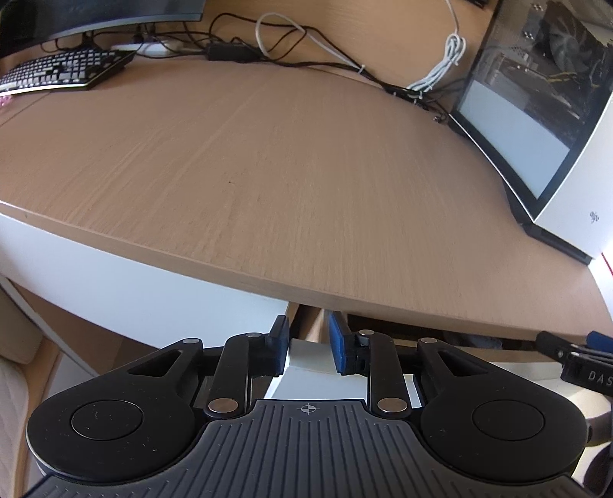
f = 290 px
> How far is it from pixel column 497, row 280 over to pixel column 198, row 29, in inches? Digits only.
27.4
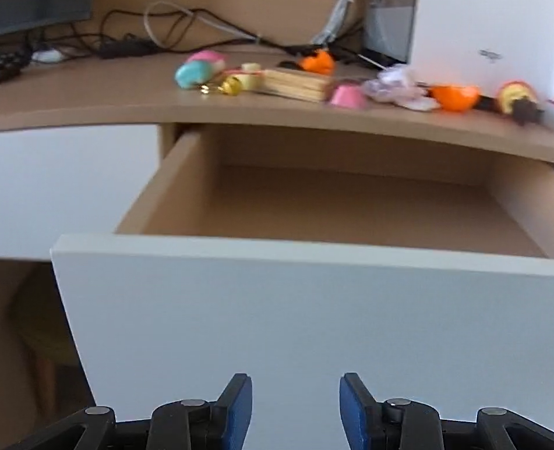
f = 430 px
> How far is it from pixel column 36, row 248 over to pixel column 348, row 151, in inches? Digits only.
15.8
